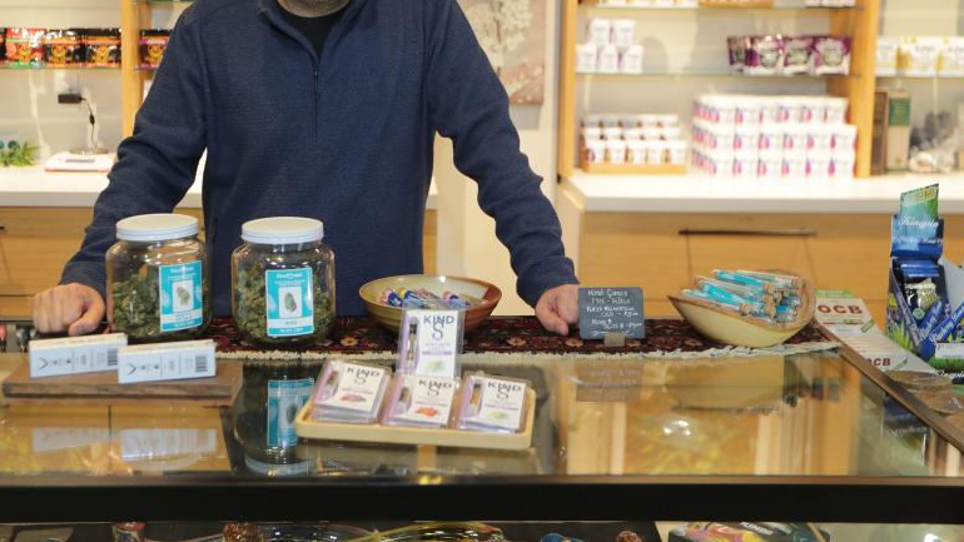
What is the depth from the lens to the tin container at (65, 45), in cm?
432.4
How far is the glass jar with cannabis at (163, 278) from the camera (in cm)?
168.5
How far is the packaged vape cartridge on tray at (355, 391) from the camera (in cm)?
142.1
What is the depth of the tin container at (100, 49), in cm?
432.8
